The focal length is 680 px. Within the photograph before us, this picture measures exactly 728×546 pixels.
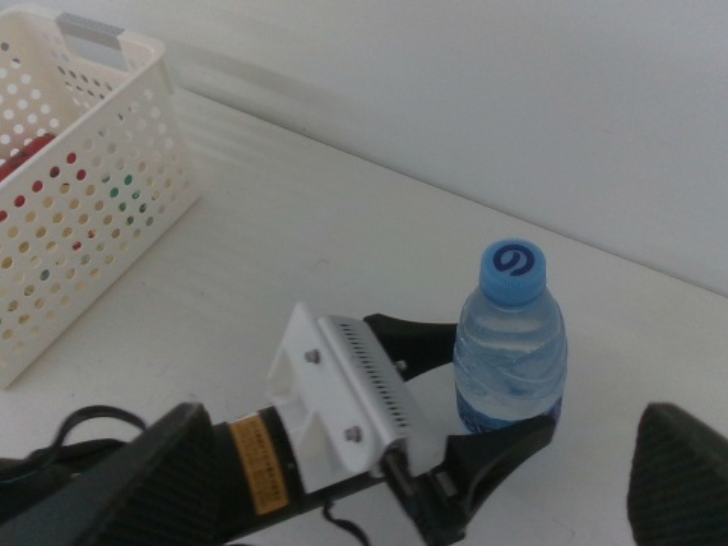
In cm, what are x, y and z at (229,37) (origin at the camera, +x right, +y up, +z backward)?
(-11.9, 21.0, -61.5)

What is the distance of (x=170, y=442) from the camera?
0.100 meters

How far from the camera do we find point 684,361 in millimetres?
452

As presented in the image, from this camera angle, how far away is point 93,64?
56.9 centimetres

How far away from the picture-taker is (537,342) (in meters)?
0.332

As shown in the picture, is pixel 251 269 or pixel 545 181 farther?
pixel 251 269

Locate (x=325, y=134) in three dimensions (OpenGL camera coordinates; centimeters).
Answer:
(-3.5, 12.8, -63.2)

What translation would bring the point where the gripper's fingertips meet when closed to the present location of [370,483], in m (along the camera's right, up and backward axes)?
(-0.006, -0.066, -0.203)

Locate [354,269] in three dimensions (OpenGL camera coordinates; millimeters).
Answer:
(-8, 3, -539)

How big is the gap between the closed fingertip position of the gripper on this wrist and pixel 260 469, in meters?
0.202

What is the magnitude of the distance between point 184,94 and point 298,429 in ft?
1.695

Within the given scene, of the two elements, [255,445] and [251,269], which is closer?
[255,445]

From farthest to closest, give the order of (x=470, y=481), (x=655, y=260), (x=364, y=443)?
(x=655, y=260) > (x=470, y=481) > (x=364, y=443)

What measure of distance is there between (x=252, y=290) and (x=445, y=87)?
0.698 feet

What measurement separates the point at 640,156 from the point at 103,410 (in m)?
0.400

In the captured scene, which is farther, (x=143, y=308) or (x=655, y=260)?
(x=143, y=308)

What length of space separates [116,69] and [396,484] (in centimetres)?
45.6

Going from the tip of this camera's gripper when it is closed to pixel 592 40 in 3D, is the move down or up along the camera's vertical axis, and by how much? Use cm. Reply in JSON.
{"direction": "up", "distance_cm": 17.2}

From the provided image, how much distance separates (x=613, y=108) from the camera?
0.433m

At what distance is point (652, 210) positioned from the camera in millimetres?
474

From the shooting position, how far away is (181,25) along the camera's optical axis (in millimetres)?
645

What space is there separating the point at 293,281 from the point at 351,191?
10.7cm

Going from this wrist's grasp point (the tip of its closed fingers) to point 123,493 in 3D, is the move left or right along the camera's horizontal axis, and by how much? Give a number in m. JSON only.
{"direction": "left", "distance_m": 0.040}

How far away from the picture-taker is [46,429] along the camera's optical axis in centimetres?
47.7

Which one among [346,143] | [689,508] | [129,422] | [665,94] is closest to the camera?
[689,508]

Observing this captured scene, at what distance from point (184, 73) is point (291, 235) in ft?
0.818

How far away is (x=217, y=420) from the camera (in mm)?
465
